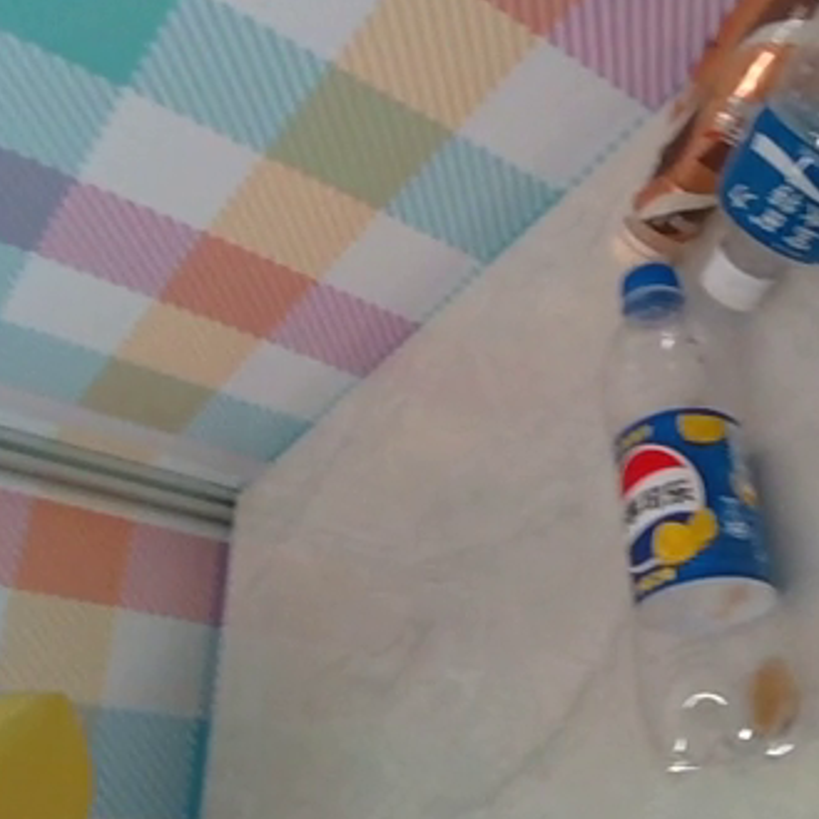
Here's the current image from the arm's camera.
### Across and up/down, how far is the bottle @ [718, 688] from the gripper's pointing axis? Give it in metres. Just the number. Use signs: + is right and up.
[+0.065, -0.224]

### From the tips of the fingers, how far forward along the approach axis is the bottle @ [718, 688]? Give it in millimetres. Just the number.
237

